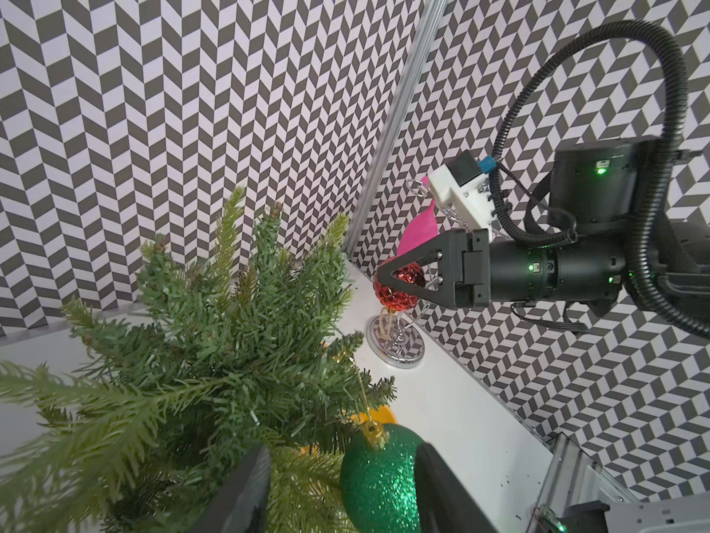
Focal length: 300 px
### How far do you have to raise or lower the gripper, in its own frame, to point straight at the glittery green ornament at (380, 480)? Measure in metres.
down 0.071

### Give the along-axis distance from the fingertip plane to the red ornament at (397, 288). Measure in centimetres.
18.4

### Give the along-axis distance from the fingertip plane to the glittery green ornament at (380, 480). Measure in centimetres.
3.3

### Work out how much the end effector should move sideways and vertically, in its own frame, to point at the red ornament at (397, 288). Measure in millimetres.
right 73, down 45

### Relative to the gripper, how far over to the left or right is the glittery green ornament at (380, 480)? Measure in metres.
right 0.031

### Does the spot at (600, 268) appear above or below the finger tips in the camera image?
above

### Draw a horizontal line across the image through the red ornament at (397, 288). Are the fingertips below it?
yes

